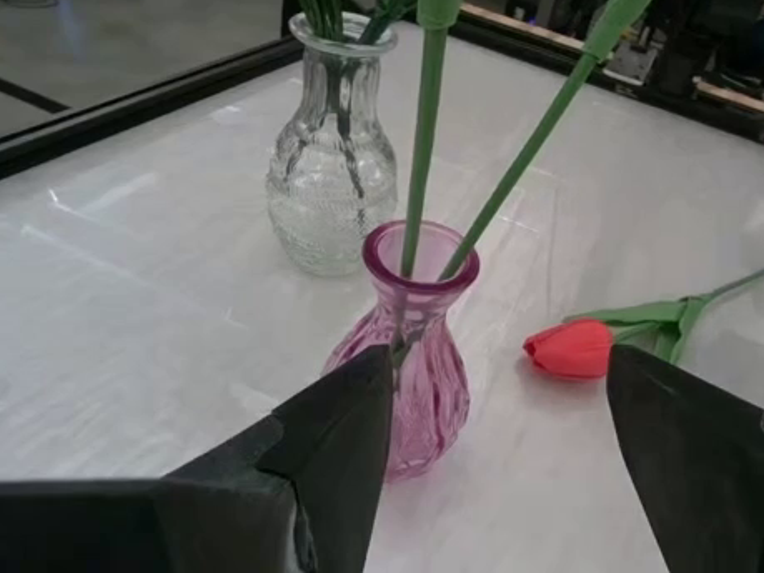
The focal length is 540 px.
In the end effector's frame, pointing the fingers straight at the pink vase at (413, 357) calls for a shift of 24 millimetres left and 34 millimetres down.
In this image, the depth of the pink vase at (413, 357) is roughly 187 millimetres.
